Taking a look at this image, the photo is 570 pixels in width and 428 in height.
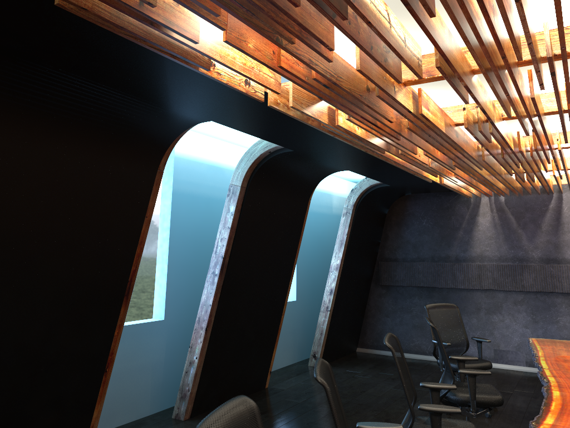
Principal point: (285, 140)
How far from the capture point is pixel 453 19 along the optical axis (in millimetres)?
2222

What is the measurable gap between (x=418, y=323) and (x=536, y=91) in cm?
682

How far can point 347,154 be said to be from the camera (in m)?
5.81

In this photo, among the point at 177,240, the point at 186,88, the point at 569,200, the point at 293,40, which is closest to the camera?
the point at 293,40

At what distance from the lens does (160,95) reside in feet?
12.2

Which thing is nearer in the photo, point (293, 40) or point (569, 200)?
point (293, 40)

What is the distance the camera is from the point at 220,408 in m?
2.07

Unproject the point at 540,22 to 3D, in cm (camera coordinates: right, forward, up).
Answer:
(190, 362, 88)

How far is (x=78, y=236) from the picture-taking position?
13.3ft

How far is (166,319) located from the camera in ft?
20.2

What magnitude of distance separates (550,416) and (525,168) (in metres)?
3.28

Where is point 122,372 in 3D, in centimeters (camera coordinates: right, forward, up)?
(-183, 550, -261)

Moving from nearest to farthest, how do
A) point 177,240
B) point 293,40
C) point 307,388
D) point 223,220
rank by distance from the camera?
1. point 293,40
2. point 223,220
3. point 177,240
4. point 307,388

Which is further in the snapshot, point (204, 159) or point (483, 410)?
point (204, 159)

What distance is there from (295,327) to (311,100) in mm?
6145

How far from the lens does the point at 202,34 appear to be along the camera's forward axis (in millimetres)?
2634

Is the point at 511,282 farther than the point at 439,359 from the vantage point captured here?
Yes

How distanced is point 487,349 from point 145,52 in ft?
26.9

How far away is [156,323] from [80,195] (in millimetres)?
2674

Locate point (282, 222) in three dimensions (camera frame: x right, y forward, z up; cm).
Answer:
(-3, 666, -111)

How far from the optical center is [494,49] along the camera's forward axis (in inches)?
110

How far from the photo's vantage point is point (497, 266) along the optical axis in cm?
867

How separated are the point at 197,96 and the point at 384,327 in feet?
24.5
